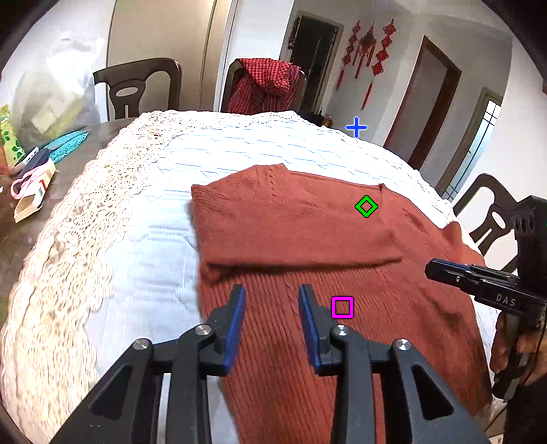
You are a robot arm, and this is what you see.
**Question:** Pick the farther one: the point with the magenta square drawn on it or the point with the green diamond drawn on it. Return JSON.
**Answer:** {"result": "point with the green diamond drawn on it"}

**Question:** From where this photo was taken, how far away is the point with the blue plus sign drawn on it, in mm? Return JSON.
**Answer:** {"result_mm": 2277}

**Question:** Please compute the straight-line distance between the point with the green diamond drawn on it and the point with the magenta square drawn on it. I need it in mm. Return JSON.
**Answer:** {"result_mm": 178}

